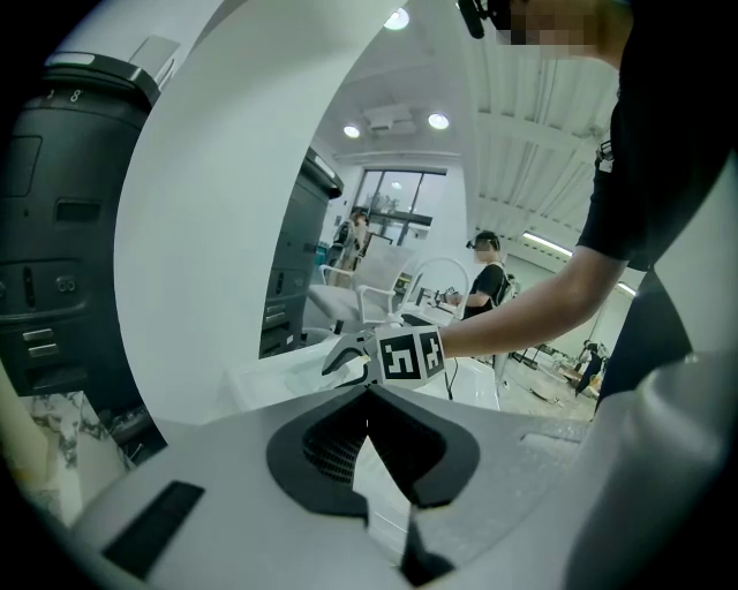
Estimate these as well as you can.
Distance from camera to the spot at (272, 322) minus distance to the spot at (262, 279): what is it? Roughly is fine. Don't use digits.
Forty-one centimetres
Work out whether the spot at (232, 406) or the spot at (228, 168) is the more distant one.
The spot at (232, 406)
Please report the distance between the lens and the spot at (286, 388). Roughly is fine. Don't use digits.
Twenty-six centimetres
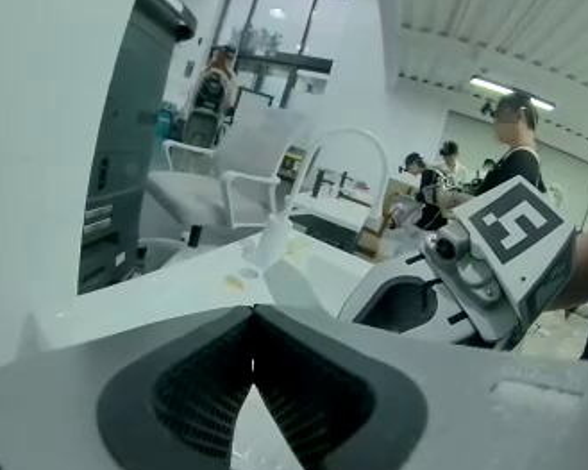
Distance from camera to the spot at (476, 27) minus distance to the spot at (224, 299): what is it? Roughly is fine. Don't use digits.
One hundred seventy-four centimetres
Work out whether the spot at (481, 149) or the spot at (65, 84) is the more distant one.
The spot at (481, 149)
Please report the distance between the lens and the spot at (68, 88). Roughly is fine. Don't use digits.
Sixteen centimetres
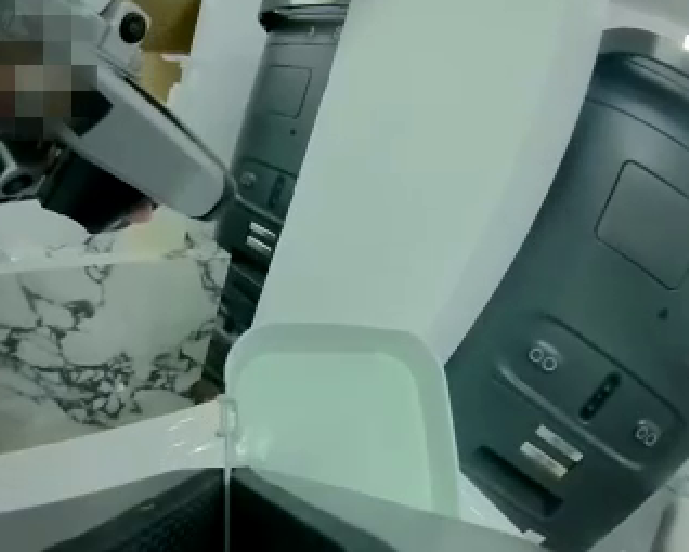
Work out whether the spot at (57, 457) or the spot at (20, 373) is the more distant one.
The spot at (20, 373)
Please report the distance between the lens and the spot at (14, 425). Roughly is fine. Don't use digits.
Thirty centimetres
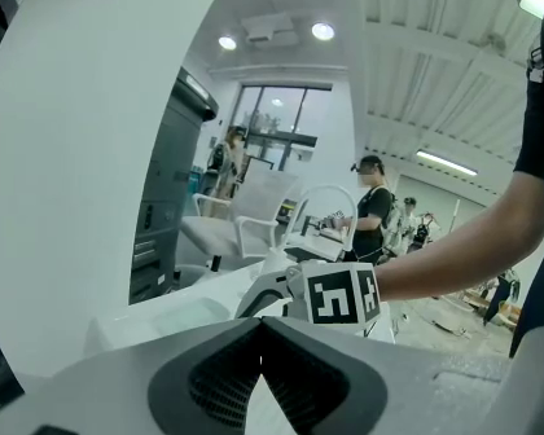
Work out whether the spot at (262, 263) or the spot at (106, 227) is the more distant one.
The spot at (262, 263)
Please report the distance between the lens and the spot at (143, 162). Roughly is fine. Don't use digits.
Twenty-three centimetres
